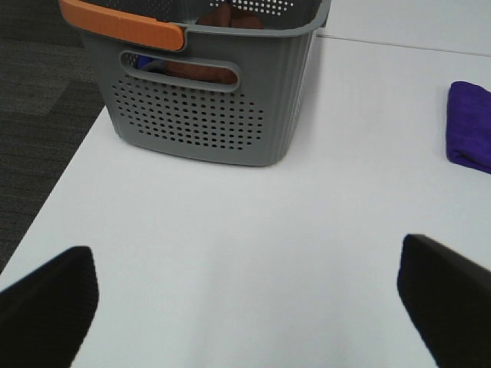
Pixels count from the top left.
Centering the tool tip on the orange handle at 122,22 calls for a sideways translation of 10.1 centimeters left.
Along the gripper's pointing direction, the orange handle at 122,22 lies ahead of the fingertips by 25.1 centimeters.
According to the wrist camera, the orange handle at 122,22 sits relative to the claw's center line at 7.2 centimeters up.
